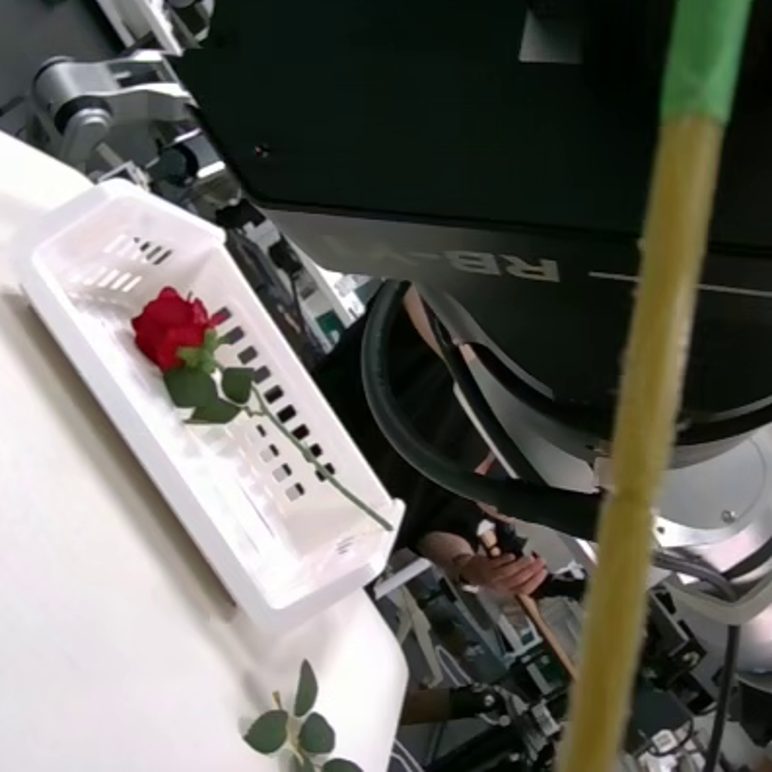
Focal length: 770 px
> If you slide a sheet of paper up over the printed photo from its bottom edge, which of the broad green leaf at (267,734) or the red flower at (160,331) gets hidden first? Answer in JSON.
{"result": "the broad green leaf"}
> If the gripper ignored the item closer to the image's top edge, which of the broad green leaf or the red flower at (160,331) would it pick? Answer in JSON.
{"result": "the broad green leaf"}
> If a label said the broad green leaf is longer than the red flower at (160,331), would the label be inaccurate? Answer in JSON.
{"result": "yes"}
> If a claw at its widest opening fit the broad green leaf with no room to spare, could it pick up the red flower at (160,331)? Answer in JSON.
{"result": "no"}
